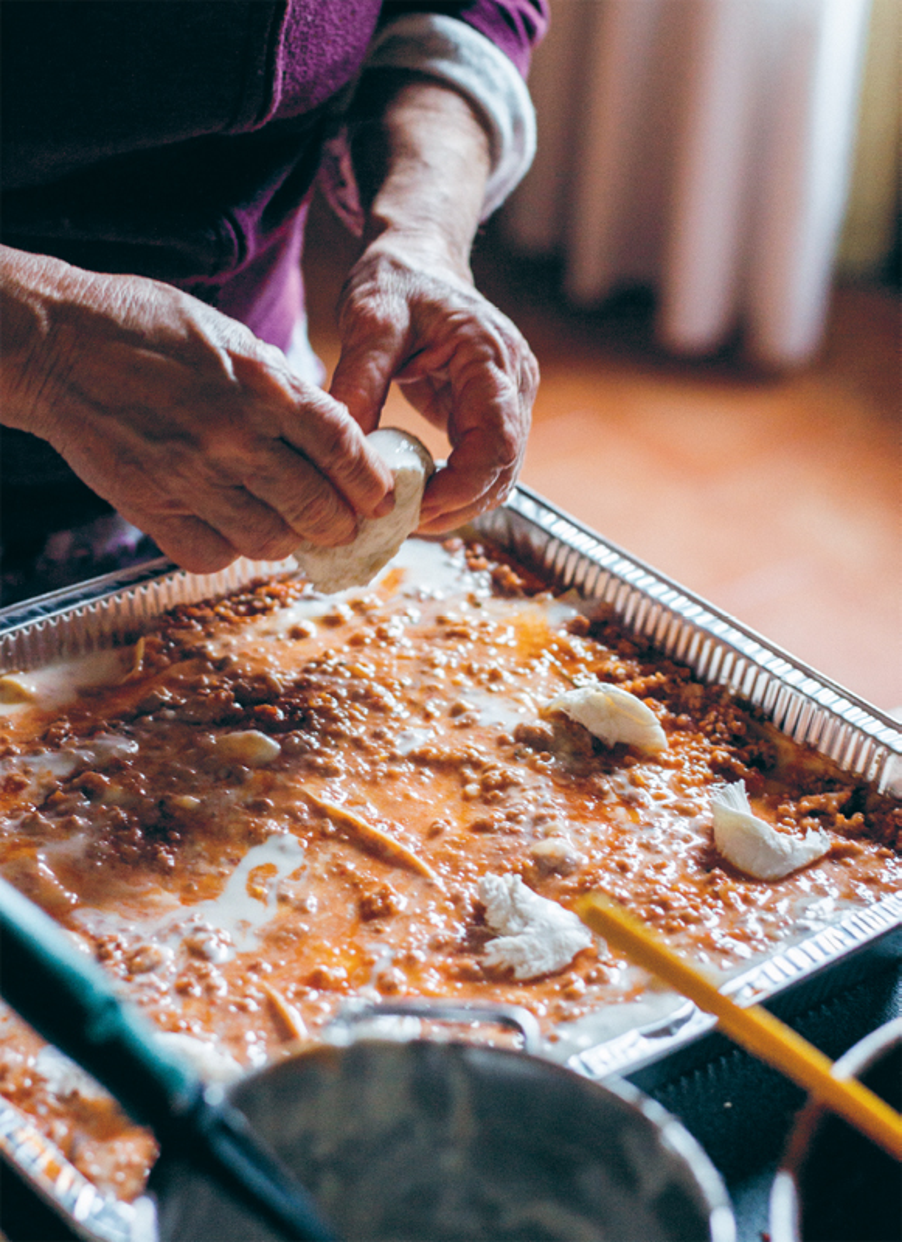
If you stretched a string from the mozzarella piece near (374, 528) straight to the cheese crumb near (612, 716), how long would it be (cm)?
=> 11.5 cm
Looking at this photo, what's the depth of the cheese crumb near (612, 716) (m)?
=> 0.694 m
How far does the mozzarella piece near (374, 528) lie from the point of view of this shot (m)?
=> 0.690 m
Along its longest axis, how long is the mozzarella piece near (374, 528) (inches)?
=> 2.7 in
